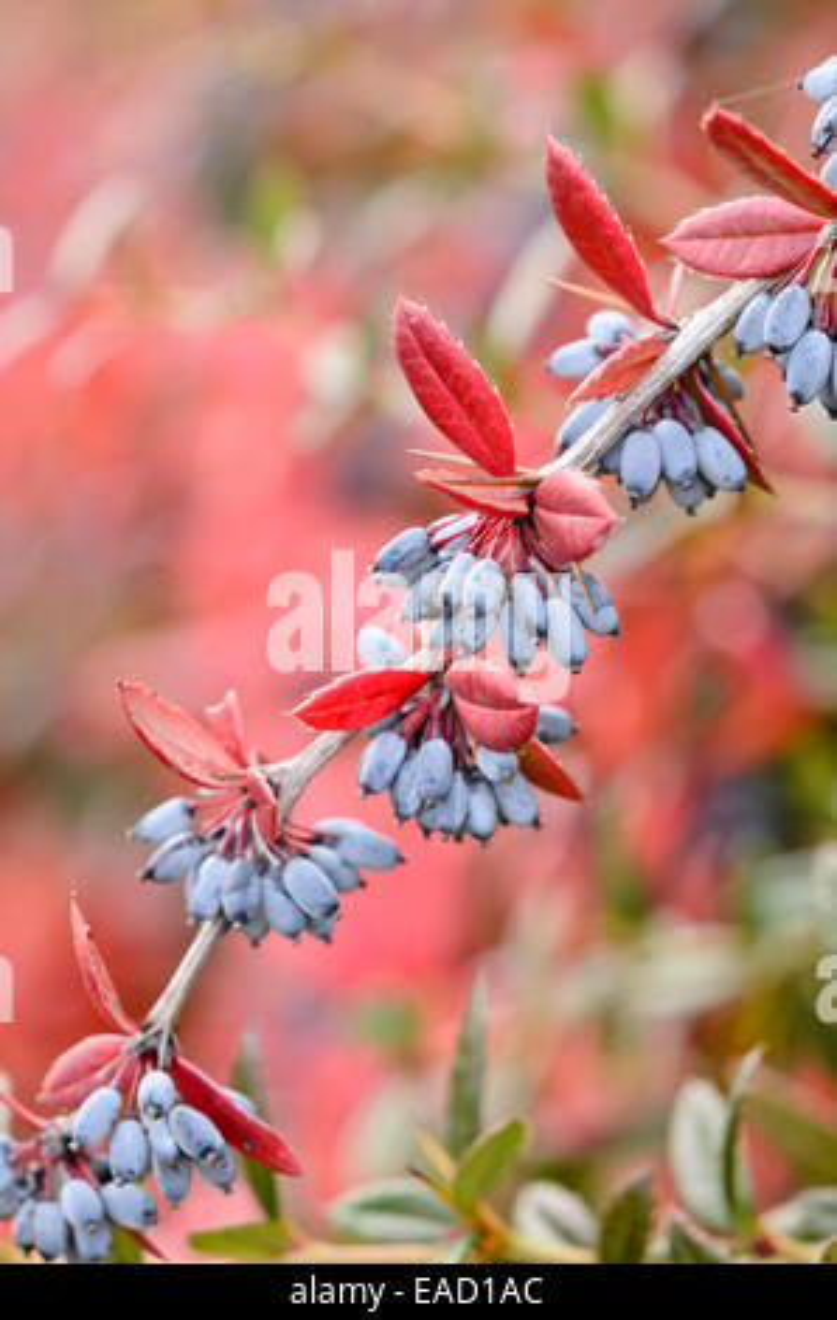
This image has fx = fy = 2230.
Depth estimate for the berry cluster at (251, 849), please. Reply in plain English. The camera is separated from the berry cluster at (251, 849) by 11.6 in.
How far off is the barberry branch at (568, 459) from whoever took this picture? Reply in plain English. From where the picture was taken, the barberry branch at (568, 459) is about 11.2 in away.
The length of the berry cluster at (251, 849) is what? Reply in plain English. In the real world, the longest dimension of the berry cluster at (251, 849) is about 1.5 in.
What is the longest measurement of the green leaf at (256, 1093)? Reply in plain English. Judging from the image, the green leaf at (256, 1093) is about 1.2 in long.
